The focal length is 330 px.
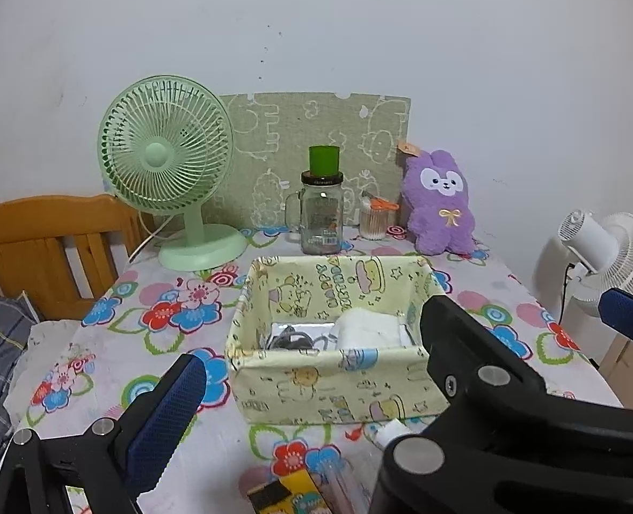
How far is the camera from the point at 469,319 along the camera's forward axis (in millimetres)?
84

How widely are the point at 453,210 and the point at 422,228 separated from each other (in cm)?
7.0

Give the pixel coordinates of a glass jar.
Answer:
[322, 215]

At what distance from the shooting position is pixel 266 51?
54.9 centimetres

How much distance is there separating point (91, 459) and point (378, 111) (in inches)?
26.73

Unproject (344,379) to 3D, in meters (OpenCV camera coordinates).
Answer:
(0.021, 0.095, 0.243)

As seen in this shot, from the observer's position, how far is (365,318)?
35.9 cm

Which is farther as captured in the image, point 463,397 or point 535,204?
point 535,204

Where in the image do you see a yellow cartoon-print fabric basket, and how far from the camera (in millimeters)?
(334, 388), 247 millimeters

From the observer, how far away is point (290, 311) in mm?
386

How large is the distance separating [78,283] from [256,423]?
2.508 feet

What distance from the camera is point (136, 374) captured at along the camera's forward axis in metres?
0.33

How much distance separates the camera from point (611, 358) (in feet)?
3.06

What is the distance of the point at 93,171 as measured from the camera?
24.47 inches

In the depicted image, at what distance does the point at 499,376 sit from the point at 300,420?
248 mm

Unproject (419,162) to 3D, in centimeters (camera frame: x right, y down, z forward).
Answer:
(20.1, -18.8, 61.5)

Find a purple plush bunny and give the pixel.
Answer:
(438, 205)

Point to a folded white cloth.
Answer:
(369, 328)

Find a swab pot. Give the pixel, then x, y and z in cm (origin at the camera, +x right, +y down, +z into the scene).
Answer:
(373, 221), at (11.1, -6.8, 63.2)

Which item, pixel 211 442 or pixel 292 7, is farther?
pixel 292 7

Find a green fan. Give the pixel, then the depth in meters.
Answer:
[168, 157], 0.410 meters

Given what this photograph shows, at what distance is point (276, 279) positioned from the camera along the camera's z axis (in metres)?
0.37

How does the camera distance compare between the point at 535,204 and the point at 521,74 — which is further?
the point at 535,204
